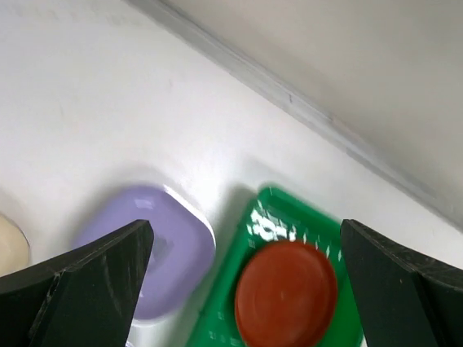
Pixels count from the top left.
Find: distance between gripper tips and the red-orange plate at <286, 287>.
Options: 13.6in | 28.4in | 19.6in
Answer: 13.6in
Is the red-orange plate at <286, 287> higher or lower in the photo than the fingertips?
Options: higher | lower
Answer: lower
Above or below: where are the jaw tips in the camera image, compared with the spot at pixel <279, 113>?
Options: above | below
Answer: below
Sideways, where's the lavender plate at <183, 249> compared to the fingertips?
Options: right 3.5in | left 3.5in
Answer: left 3.5in
